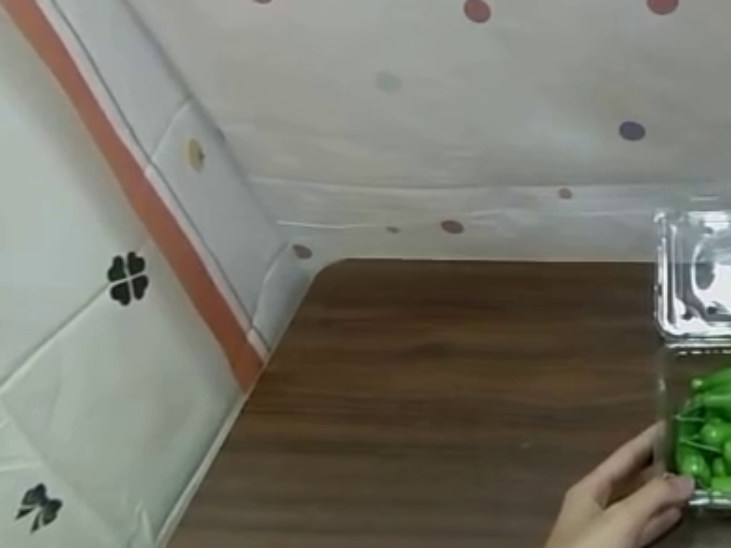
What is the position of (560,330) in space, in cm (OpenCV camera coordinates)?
(16.3, 5.6, 74.8)

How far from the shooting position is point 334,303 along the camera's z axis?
81.8 cm

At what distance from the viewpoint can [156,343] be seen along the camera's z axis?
697mm

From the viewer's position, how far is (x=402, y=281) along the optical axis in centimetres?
82.6

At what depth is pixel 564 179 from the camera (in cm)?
66.8

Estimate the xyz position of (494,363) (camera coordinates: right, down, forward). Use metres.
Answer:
(0.104, 0.082, 0.731)

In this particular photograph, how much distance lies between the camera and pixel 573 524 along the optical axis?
0.518 m

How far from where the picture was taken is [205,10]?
0.614 metres

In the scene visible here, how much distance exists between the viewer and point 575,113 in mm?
602

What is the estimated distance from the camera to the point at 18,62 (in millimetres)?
529

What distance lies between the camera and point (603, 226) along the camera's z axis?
712 mm
